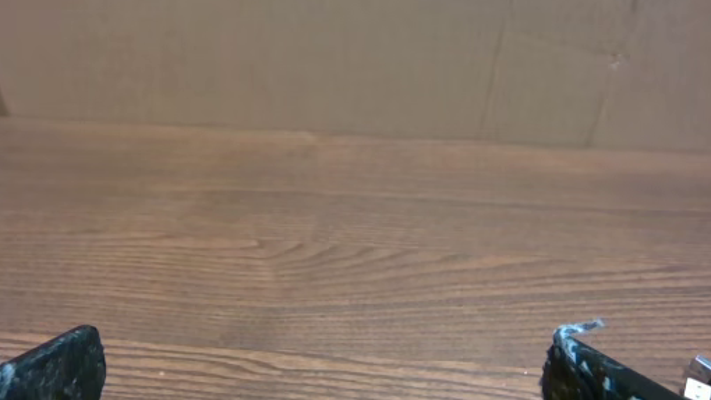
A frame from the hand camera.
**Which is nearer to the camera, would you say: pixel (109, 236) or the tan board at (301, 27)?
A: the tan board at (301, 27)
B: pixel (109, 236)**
B

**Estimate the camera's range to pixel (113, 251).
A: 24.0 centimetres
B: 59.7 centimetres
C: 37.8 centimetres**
C

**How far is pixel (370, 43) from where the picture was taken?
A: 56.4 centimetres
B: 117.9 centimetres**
A

